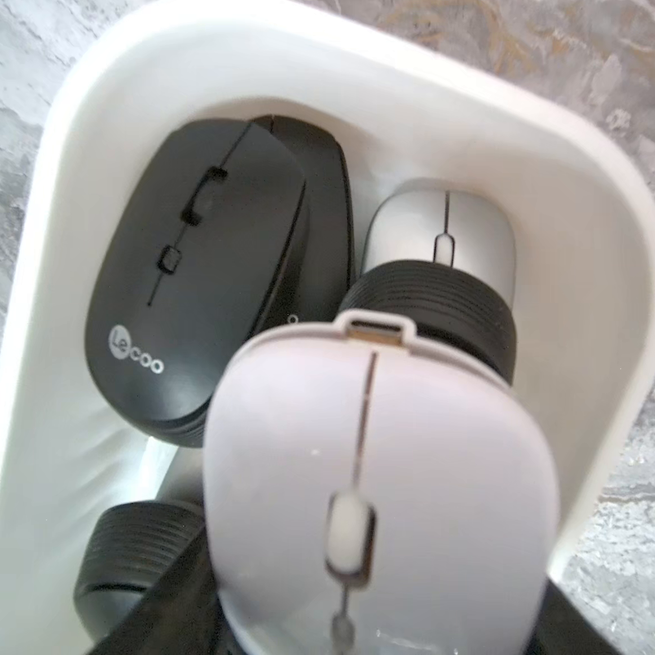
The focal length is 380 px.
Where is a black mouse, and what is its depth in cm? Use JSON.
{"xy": [202, 263], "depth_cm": 10.5}
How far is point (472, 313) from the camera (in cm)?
10.3
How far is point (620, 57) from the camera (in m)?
0.146
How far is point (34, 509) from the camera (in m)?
0.121
